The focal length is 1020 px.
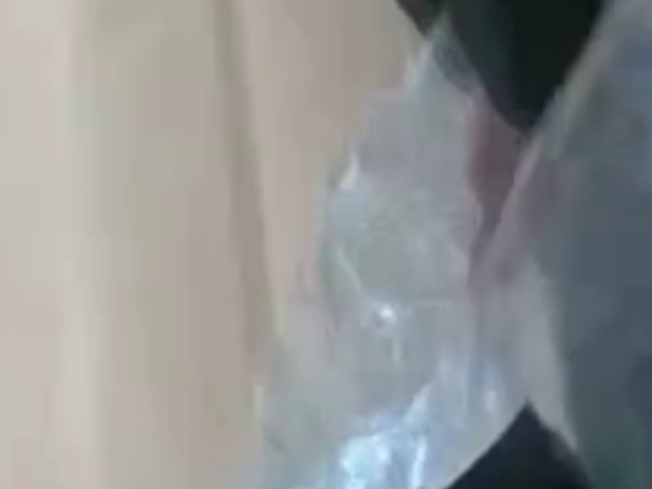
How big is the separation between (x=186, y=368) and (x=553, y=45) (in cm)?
14.6

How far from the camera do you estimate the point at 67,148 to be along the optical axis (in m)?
0.26

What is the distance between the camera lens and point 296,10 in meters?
0.24

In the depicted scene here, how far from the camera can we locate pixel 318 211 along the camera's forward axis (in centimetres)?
23.4

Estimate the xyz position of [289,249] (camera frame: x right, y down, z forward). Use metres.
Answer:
(-0.007, 0.001, 0.237)

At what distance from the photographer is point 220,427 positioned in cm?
24.0

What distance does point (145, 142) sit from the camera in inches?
9.91

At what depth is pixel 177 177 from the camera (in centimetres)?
24.8

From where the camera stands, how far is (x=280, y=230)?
0.24 metres

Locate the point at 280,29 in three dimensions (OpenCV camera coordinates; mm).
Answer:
(-10, -50, 241)

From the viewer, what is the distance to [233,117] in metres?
0.24

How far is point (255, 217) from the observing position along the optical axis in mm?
240

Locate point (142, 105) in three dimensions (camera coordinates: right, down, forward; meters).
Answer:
(-0.041, -0.033, 0.253)

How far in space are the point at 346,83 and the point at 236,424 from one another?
0.08 meters
